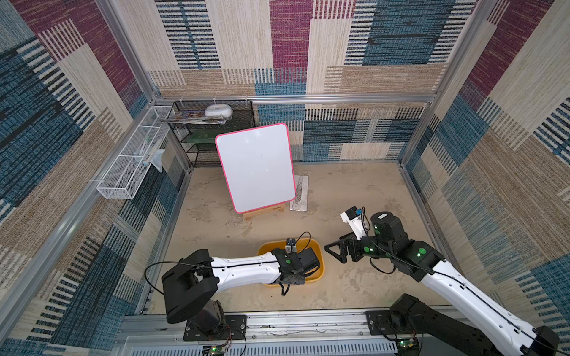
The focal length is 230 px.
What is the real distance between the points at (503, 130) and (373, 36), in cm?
51.2
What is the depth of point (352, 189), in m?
1.121
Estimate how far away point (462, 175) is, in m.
0.854
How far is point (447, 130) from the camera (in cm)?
92.4
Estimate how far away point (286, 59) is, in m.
0.843
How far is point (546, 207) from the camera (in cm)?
58.0
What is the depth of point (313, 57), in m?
0.840
